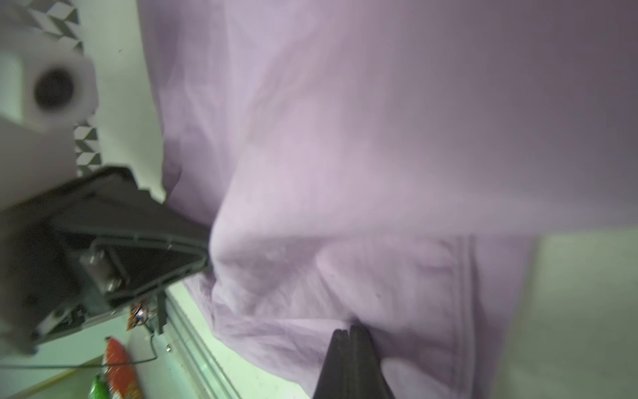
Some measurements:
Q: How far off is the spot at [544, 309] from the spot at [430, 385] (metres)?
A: 0.05 m
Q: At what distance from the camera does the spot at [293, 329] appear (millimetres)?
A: 128 mm
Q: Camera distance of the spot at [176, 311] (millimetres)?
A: 298 mm
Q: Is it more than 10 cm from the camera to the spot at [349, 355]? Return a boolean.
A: false
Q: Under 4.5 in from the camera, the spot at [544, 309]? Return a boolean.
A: true
